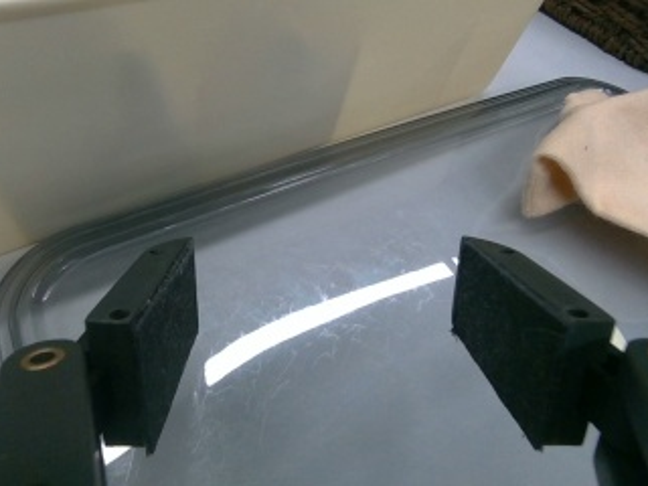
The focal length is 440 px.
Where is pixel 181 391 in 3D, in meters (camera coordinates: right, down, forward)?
(-0.039, 0.041, 0.117)

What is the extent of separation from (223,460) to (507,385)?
70 millimetres

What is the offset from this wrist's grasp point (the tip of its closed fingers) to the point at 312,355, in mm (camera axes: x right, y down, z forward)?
(-2, 26, 16)

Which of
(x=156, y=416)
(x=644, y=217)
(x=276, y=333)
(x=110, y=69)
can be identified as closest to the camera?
(x=156, y=416)

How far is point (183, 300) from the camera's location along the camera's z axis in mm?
82

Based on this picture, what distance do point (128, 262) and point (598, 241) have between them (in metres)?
0.174

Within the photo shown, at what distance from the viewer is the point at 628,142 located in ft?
0.576

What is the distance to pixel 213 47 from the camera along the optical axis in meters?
0.112

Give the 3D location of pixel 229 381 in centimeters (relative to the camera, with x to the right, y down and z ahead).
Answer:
(-2.6, 3.9, 12.1)

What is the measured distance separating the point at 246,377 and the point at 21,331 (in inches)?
2.56

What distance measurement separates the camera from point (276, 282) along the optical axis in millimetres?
142

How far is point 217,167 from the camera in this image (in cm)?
15.0

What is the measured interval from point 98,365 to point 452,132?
18.3cm

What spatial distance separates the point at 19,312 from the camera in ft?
0.388

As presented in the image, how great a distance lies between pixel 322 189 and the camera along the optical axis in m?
0.171

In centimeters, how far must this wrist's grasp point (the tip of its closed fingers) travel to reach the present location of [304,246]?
4.0

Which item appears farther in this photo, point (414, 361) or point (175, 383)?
point (414, 361)

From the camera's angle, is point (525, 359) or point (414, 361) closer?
point (525, 359)

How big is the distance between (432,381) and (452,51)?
0.127m

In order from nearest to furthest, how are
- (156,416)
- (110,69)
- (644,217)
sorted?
(156,416), (110,69), (644,217)

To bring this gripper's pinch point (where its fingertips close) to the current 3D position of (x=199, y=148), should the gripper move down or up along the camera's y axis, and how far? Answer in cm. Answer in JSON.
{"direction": "up", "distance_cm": 3.8}

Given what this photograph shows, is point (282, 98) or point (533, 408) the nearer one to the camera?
point (533, 408)

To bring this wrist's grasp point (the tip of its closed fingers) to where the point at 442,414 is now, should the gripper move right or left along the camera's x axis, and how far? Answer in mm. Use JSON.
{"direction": "right", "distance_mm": 35}

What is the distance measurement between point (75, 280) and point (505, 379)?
0.390ft

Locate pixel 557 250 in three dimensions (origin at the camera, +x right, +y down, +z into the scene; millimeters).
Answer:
(87, 3, 174)

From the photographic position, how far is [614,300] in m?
0.164

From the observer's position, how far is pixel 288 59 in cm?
13.1
